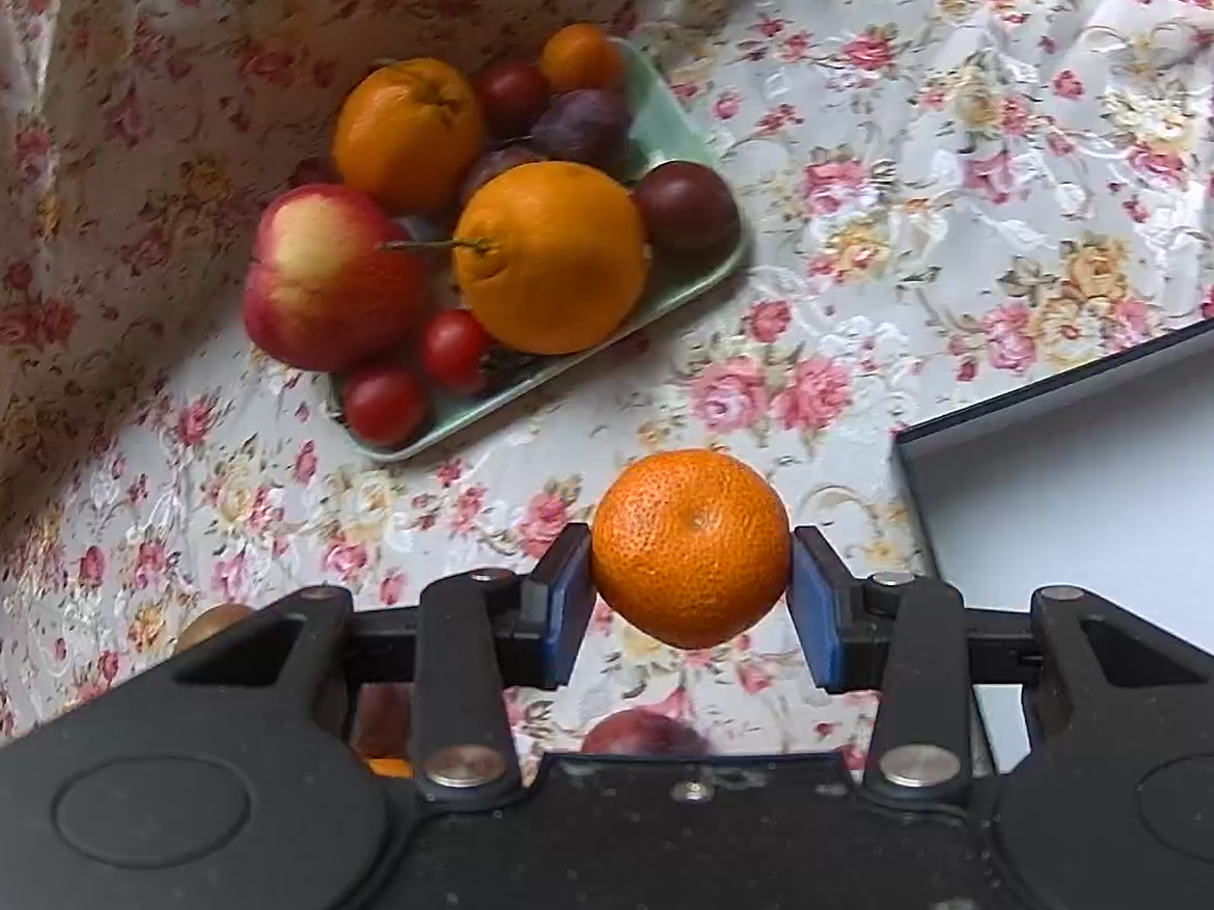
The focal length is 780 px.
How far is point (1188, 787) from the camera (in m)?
0.047
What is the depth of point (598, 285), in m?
0.255
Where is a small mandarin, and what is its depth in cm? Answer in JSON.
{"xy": [690, 544], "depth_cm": 12.2}
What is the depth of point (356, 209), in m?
0.268
